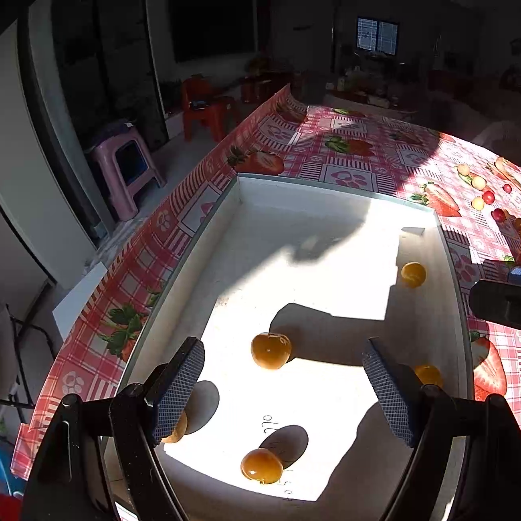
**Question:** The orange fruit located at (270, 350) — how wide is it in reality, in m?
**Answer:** 0.024 m

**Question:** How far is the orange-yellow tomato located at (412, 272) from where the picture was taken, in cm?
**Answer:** 18.9 cm

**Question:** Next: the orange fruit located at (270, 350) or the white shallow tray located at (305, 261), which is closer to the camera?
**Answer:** The orange fruit

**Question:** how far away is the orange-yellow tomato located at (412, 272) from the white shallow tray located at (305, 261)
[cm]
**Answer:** 9.3 cm

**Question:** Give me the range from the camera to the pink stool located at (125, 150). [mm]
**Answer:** 1002 mm

